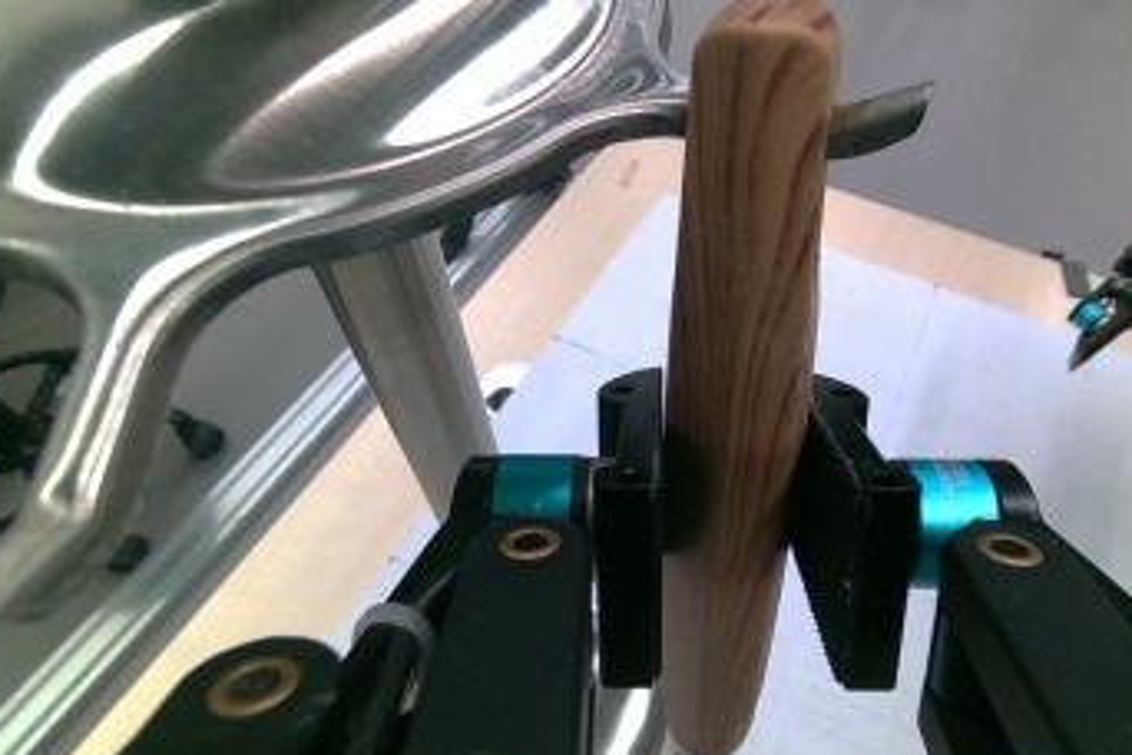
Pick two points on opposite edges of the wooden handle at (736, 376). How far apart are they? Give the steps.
True size ≈ 1.7 cm
Edges: (669, 371), (810, 383)
Size in pixels = sqrt((810 - 669)^2 + (383 - 371)^2) = 142 px
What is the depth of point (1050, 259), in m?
0.647
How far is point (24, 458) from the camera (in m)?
1.017
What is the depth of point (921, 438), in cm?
51.2
